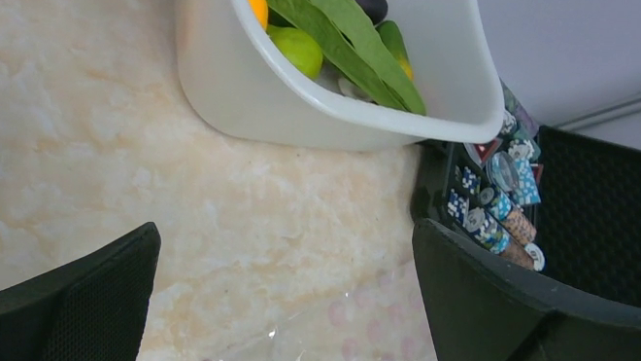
[request] How deep is the long green leaf at x=288, y=3 relative to the fingertips, in the gripper's pointing direction? Round it. Write numbers in words.
[reply] thirty-one centimetres
[request] right of the claw: the white tub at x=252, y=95? Write 1 for yes and 0 for no.
[reply] 0
[request] How far away does the white tub sit from the point where this was shot? Round it. Write numbers in words.
[reply] thirty-one centimetres
